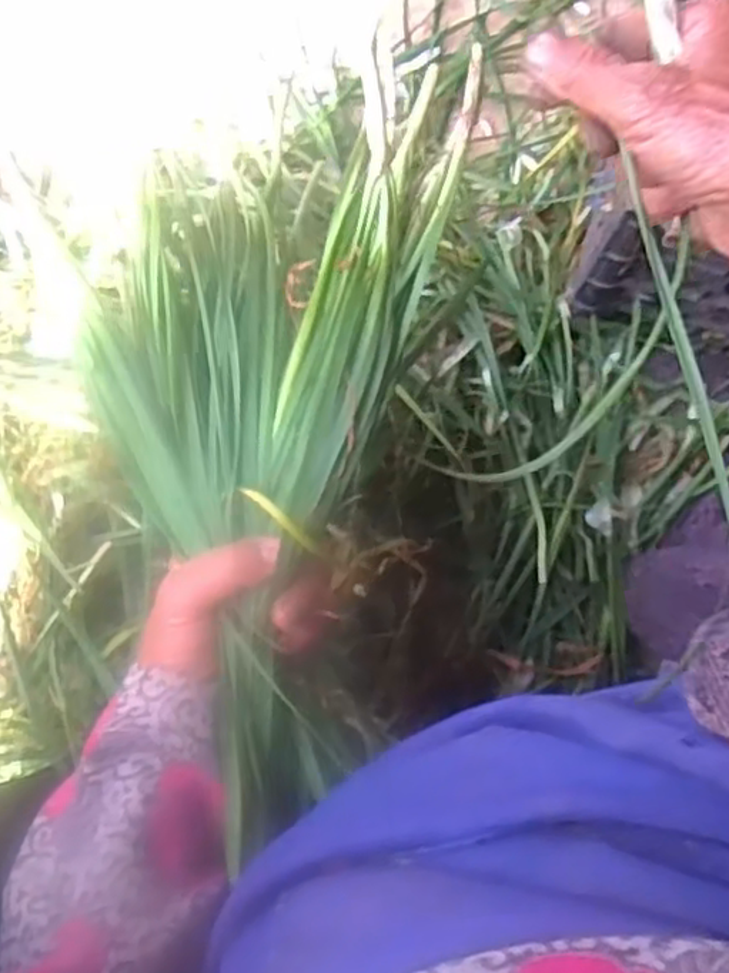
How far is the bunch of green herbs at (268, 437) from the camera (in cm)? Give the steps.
Edge pixels: (387, 53), (230, 858)
Actual size ~ 40.0 cm
Apparent size = sqrt((387 - 230)**2 + (858 - 53)**2) = 820 px
Focal length ~ 890 px
Depth = focal length * actual size / apparent size = 890 * 40.0 / 820 = 43.4 cm
